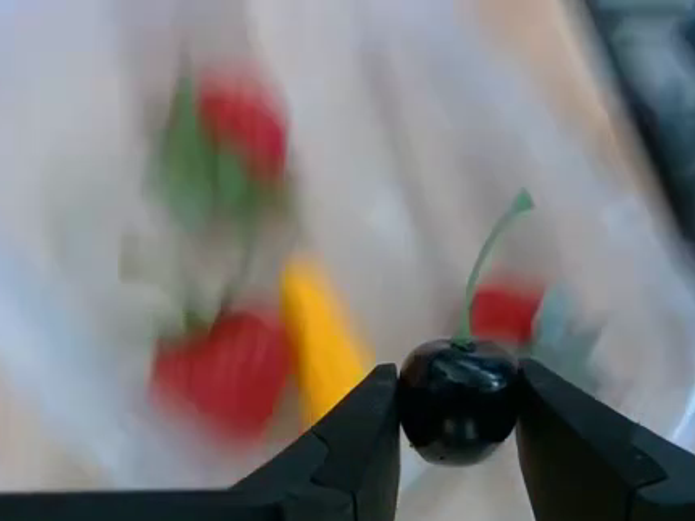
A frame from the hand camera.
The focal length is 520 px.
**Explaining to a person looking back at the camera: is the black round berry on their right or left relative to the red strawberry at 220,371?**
Left

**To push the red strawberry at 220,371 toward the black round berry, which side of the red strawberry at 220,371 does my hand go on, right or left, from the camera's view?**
Left

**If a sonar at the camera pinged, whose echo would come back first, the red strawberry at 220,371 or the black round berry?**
The black round berry

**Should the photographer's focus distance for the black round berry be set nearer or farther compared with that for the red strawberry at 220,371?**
Nearer

